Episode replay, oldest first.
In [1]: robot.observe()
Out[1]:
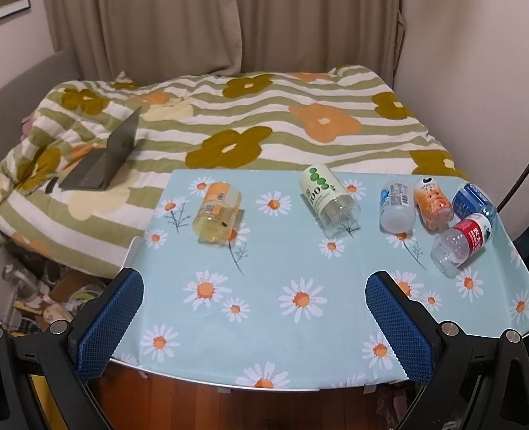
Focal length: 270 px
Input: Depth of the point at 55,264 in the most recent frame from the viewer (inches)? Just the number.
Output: 34.9
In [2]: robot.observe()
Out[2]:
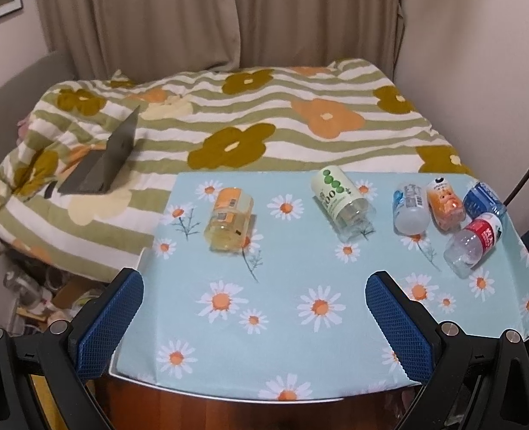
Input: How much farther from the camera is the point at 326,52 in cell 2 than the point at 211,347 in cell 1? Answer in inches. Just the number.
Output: 43.4
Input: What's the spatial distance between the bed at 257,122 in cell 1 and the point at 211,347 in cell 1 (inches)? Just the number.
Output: 32.6
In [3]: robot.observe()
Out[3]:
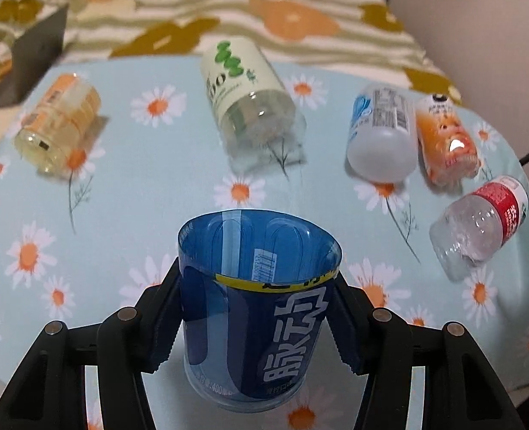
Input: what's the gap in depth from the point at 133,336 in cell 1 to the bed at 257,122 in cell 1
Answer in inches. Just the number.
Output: 25.4
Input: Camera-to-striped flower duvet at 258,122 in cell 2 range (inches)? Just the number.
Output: 36.1
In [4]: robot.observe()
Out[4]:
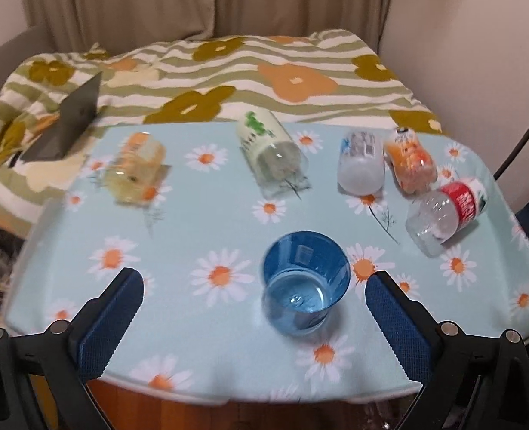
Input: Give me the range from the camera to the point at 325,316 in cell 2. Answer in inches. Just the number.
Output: 12.9
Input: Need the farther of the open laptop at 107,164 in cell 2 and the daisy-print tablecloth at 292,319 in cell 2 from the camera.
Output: open laptop
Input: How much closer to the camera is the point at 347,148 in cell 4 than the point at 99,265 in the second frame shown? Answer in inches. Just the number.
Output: 16.0
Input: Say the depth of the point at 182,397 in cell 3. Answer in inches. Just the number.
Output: 5.6
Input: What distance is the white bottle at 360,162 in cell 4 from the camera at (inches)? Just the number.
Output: 11.5
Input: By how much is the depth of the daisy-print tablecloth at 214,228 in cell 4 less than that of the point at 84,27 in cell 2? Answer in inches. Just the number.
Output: 27.5
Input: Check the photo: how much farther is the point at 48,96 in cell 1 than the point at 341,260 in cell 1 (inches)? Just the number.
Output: 17.9
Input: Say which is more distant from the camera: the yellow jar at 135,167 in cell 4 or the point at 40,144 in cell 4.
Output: point at 40,144 in cell 4
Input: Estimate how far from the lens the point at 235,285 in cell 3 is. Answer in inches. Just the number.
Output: 2.9
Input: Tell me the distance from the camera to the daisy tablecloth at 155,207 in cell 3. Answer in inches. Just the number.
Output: 7.6
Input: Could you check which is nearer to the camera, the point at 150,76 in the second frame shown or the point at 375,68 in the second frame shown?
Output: point at 375,68 in the second frame shown
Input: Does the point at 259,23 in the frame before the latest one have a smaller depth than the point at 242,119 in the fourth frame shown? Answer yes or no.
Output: No.
